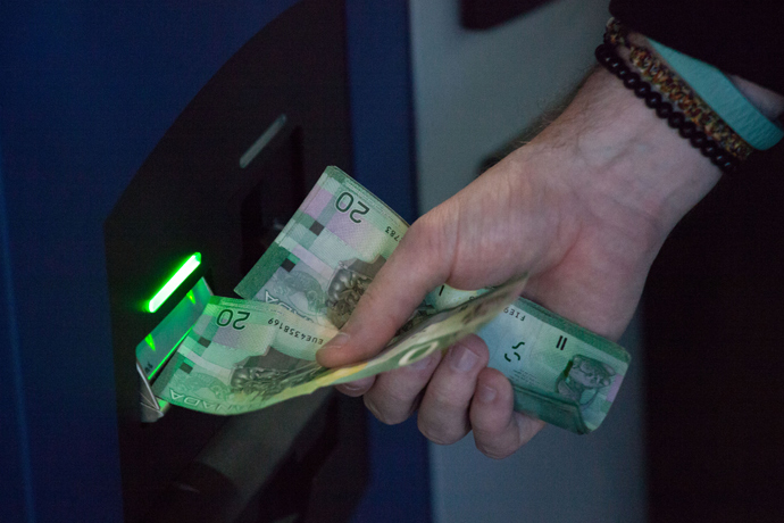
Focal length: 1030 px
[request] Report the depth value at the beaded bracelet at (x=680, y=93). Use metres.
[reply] 0.410 metres
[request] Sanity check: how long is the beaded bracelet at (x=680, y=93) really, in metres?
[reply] 0.077 metres
